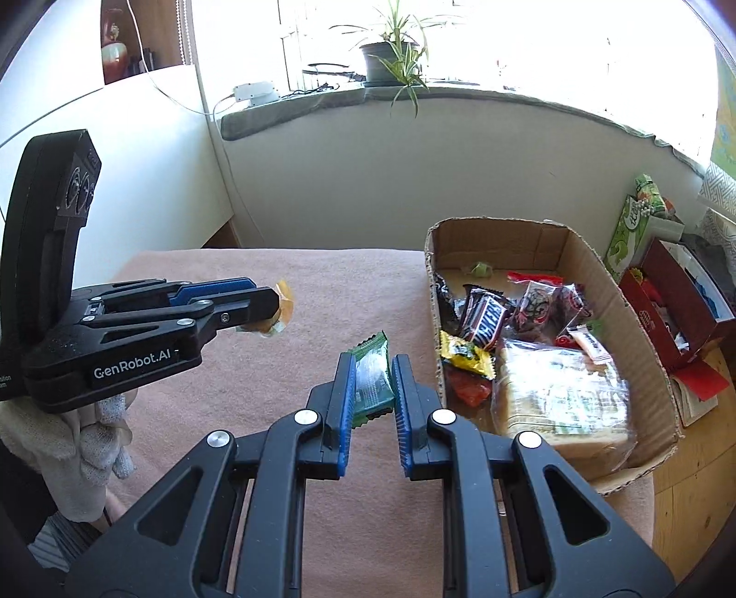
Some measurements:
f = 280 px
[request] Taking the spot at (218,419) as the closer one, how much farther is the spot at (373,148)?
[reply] 403 millimetres
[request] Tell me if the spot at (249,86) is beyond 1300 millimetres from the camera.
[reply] No
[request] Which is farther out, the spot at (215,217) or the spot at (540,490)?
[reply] The spot at (215,217)
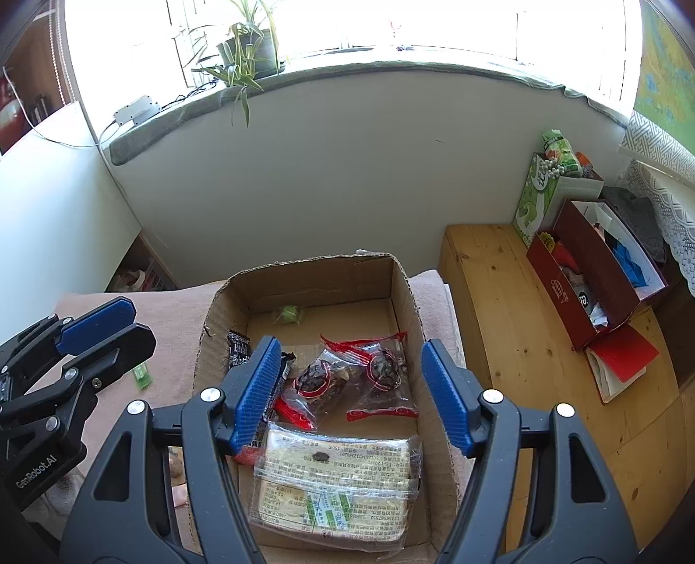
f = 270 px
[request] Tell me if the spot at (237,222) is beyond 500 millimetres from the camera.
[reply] Yes
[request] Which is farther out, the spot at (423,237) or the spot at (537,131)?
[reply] The spot at (423,237)
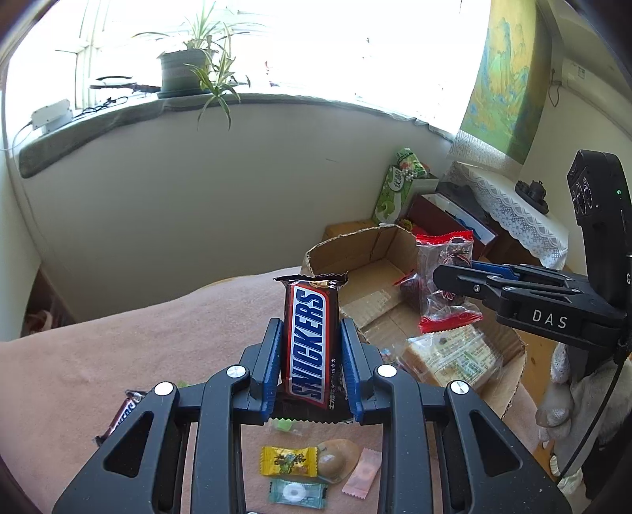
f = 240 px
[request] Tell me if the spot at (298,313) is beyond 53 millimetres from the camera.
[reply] Yes
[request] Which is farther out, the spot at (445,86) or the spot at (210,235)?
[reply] The spot at (445,86)
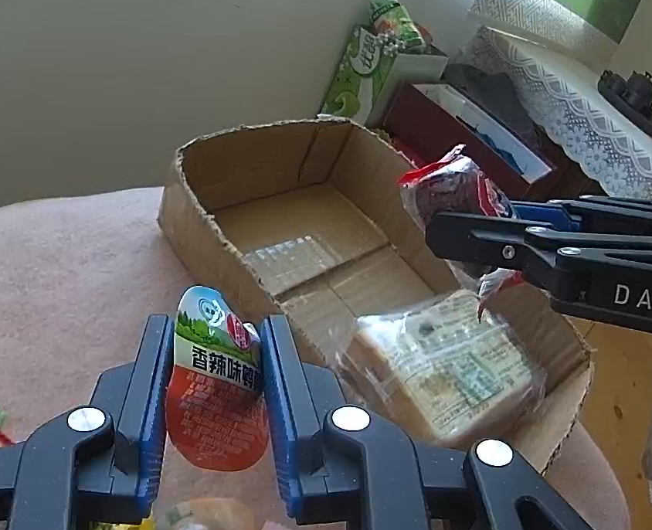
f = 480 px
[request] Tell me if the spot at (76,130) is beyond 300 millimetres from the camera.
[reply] Yes
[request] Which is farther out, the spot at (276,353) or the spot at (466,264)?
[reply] The spot at (466,264)
